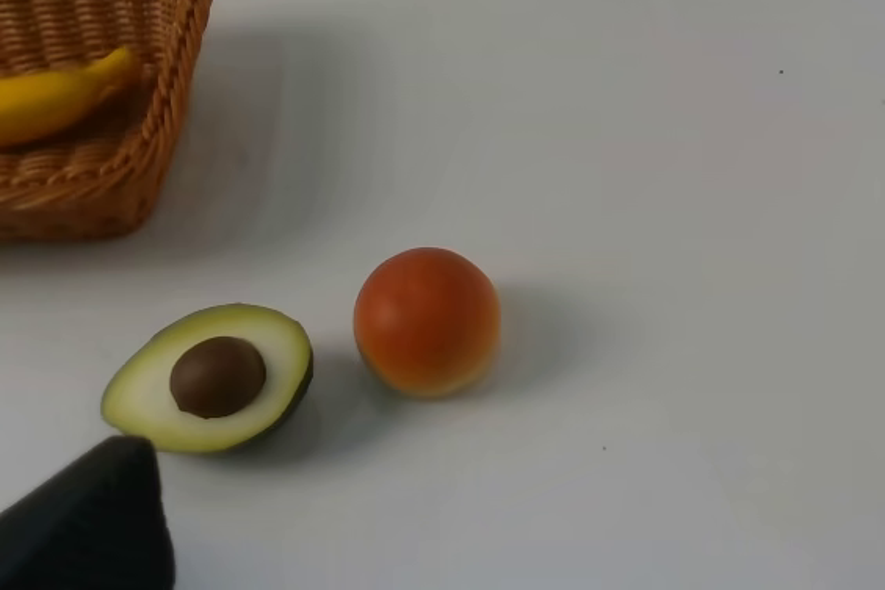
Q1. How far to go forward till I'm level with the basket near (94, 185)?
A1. 12.2 in.

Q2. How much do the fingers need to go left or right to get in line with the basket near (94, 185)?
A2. 7.4 in left.

